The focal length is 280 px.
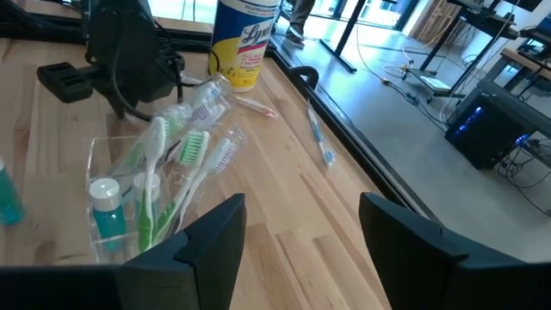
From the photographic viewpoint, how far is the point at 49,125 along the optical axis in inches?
14.97

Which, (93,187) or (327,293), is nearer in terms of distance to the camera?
(93,187)

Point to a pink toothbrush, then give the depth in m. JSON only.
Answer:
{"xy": [254, 105], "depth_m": 0.556}

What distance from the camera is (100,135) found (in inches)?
15.54

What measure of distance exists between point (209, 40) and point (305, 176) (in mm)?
452

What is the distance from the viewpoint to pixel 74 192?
12.74 inches

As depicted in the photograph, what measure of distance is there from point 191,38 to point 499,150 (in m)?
2.770

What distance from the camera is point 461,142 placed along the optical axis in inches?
105.74

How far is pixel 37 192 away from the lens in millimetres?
310

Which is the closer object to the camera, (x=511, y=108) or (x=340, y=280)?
(x=340, y=280)

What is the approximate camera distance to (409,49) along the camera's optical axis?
183.14 inches

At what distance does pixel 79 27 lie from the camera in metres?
0.532

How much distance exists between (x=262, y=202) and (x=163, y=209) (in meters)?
0.189

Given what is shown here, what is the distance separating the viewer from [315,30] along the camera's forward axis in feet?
12.035

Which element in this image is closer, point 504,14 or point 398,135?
point 398,135

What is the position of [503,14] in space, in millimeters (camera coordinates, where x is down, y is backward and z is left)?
(-1429, -2797, -2255)

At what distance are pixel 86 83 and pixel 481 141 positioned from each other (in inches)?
119.38

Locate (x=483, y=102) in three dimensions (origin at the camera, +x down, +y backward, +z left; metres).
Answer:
(-0.486, -2.536, -1.862)
